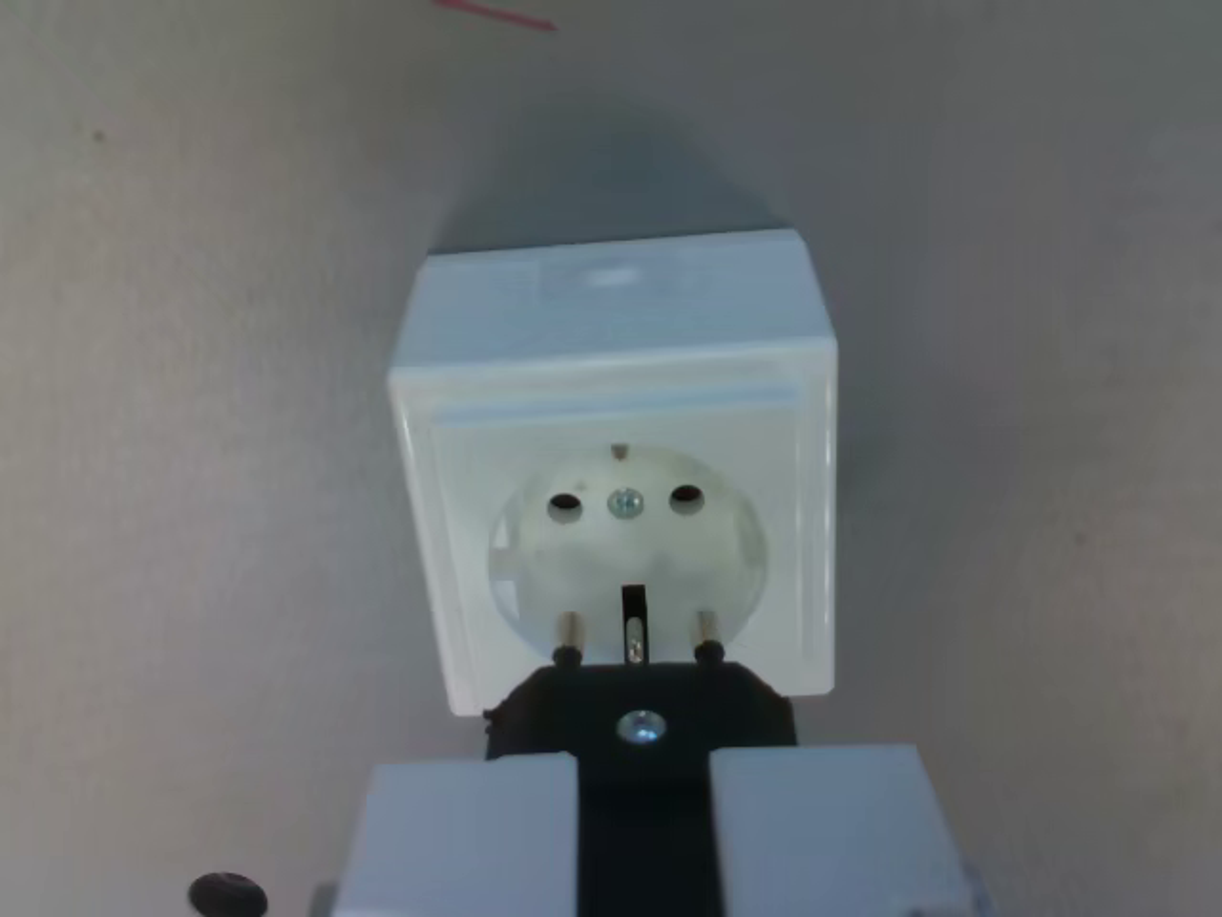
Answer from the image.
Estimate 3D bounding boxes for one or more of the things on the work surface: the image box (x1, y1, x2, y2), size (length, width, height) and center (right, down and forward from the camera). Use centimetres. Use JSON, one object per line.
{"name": "white power socket", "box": [390, 229, 836, 714], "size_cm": [5.9, 5.8, 5.2], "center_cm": [0.2, 0.0, 18.4]}

